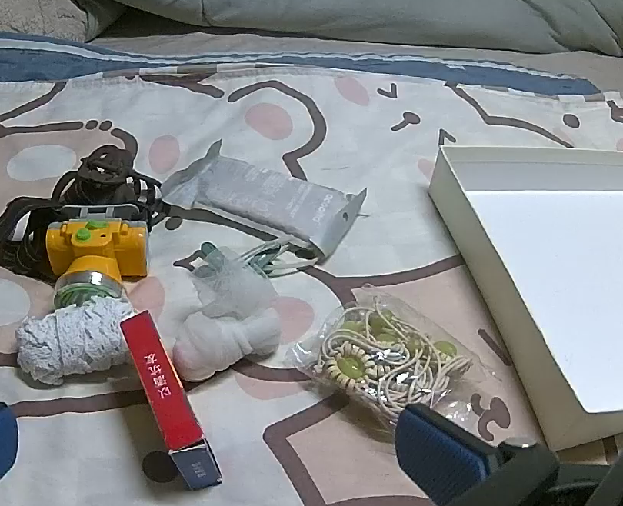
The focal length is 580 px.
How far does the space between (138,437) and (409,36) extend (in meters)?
0.660

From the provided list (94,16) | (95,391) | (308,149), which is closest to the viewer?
(95,391)

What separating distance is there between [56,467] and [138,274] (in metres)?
0.159

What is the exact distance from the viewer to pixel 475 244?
43.9 cm

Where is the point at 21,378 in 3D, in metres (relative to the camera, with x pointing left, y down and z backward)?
(0.180, 0.080, -0.323)

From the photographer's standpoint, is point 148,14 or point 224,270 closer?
point 224,270

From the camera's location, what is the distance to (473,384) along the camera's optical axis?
376 millimetres

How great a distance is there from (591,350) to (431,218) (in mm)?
180

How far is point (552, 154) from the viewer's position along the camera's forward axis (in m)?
0.529

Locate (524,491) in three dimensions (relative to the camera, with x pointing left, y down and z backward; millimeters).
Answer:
(-36, 37, -83)

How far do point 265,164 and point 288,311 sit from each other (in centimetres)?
16.7

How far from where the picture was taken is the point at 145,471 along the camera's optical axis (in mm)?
298

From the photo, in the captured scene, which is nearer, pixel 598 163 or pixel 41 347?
pixel 41 347

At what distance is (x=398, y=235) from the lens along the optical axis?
47.5cm

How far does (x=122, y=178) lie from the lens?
1.398 ft

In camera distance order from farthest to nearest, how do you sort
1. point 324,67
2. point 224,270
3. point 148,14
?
1. point 148,14
2. point 324,67
3. point 224,270

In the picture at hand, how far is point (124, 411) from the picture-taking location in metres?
0.323

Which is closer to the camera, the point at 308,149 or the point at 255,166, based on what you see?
the point at 255,166

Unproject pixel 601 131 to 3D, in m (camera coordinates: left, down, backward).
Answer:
(-0.373, -0.152, -0.654)

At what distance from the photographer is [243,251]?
0.439 m

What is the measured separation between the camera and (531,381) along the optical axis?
366 mm

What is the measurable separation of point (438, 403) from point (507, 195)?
0.254m

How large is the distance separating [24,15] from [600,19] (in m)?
0.879
